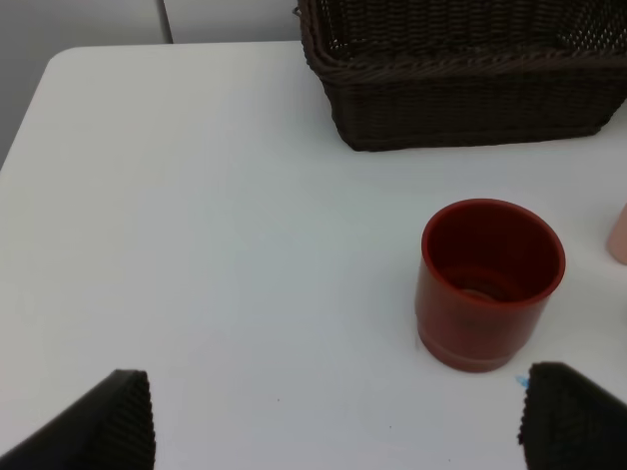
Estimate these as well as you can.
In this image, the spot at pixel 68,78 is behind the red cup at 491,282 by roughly 18.6 centimetres.
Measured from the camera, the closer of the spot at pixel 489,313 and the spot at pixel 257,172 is the spot at pixel 489,313.
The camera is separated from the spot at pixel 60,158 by 54.9 centimetres.
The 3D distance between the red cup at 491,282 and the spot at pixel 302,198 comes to 17.5 centimetres.
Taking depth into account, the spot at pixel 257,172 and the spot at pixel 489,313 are 26.4 centimetres apart.
